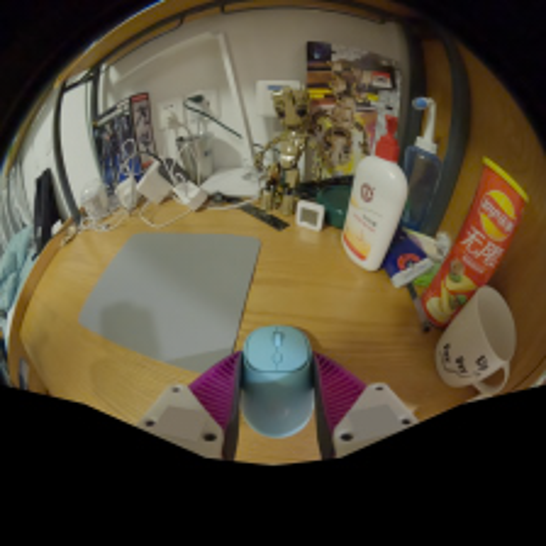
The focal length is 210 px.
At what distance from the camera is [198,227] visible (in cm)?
35.0

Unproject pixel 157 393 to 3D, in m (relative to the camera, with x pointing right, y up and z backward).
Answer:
(-0.118, -0.123, -0.165)

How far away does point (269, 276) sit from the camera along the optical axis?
0.272 m

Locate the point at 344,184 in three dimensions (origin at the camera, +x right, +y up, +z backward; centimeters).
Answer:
(15.4, 19.0, -41.5)

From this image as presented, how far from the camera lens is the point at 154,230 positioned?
0.354m

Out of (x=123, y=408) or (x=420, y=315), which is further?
(x=420, y=315)

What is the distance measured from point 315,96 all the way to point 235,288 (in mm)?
375

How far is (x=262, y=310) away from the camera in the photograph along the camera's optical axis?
23.7cm

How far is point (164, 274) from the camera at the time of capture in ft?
0.903

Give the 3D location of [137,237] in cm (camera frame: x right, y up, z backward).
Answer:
(-25.8, 6.6, -34.2)

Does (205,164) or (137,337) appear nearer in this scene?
(137,337)

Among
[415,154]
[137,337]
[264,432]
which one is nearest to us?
[264,432]

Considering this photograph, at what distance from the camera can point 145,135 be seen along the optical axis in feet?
1.307

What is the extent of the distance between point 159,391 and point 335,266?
0.864 feet

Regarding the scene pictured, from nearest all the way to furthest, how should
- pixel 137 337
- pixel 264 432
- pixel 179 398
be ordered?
pixel 179 398 → pixel 264 432 → pixel 137 337

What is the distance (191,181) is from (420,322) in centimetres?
49.0

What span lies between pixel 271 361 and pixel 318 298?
0.131 meters

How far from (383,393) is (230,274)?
0.744 ft

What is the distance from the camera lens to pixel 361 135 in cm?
33.1

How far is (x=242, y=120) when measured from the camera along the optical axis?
0.335m

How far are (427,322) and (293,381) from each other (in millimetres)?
197

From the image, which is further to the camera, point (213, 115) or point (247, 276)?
point (213, 115)

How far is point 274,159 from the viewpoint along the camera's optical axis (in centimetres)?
40.2
